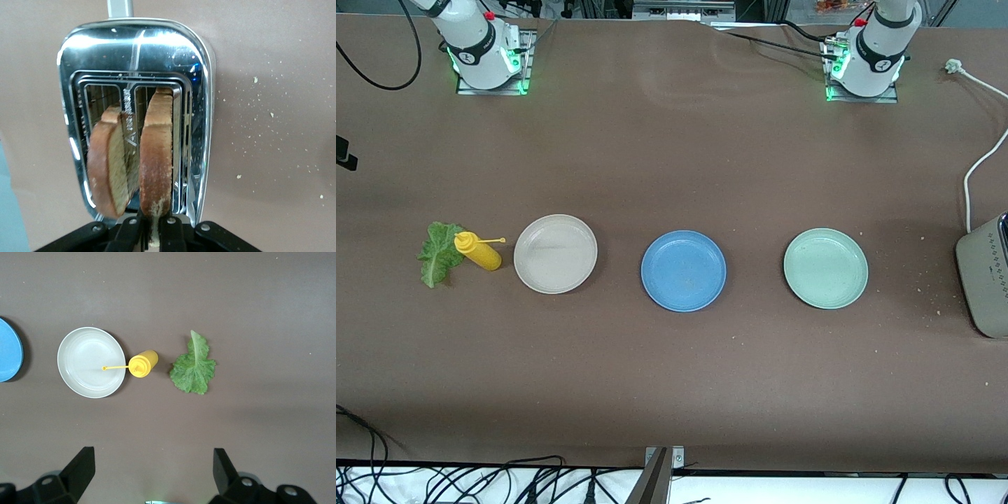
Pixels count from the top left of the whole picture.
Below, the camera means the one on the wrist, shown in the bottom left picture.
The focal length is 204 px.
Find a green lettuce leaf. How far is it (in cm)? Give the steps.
Position in the image: (194, 367)
Edges: (182, 390), (207, 344)
Apparent size = √((207 - 182)² + (390 - 344)²) = 52 px
Real size ≈ 14.2 cm
Distance = focal length × real size / apparent size = 204 × 14.2 / 52 = 55.7 cm
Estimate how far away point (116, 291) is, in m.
0.532
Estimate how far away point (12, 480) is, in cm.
70.9
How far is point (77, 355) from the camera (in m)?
0.576
